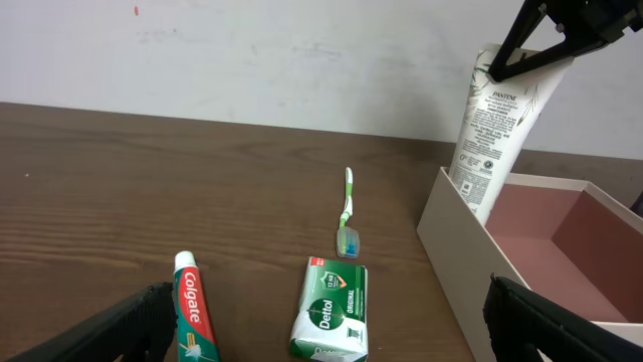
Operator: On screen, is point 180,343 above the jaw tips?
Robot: no
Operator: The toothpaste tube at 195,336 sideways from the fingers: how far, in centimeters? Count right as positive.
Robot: -9.3
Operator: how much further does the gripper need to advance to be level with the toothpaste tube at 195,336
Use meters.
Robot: 0.090
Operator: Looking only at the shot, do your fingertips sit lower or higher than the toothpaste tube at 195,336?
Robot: higher
